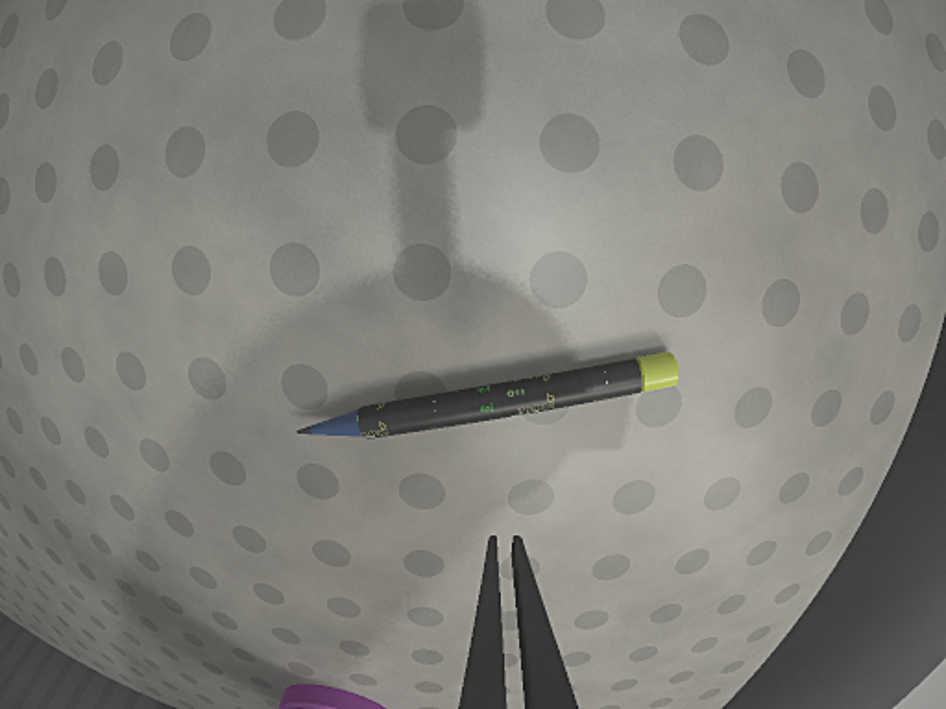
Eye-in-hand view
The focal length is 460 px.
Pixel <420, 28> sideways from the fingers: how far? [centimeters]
left 2.4 centimeters

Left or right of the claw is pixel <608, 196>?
right

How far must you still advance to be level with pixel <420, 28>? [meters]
0.063 meters

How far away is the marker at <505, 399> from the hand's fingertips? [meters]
0.052 meters

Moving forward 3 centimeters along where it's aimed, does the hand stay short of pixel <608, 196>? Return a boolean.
true

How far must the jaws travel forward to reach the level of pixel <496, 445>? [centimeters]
6.0 centimeters

